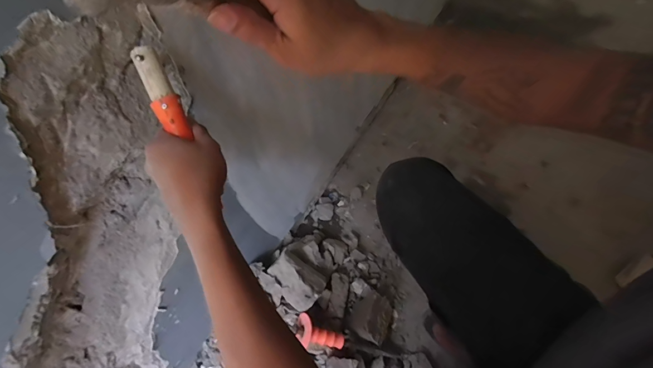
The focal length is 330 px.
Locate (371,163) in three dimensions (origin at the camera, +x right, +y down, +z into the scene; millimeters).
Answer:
(142, -66, 1043)

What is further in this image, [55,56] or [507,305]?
[507,305]

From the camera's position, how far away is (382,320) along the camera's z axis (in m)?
0.766

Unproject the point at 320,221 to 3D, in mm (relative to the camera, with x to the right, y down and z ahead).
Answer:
(-17, 107, 949)

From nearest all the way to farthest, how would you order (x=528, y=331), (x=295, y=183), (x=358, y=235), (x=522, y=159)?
(x=528, y=331), (x=295, y=183), (x=358, y=235), (x=522, y=159)

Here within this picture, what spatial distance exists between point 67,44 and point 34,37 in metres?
0.028

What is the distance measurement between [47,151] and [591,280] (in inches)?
41.97

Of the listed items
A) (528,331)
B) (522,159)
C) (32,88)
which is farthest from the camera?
(522,159)

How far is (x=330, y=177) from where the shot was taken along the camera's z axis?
99.2 cm

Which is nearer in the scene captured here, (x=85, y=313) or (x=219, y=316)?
(x=219, y=316)

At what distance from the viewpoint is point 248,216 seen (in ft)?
2.230

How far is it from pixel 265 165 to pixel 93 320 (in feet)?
1.213

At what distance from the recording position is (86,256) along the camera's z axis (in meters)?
0.446

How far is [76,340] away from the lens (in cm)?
49.6

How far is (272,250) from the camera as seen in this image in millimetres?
827

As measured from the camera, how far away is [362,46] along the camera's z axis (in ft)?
0.903

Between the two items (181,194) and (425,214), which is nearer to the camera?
(181,194)

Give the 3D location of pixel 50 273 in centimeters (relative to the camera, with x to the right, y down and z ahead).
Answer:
(-30.4, 9.8, 36.2)

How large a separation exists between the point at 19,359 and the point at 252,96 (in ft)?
1.416

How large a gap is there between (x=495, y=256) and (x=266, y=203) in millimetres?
450

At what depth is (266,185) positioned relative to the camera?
0.681 meters

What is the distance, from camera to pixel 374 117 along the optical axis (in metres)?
1.065

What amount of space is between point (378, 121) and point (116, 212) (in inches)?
31.82
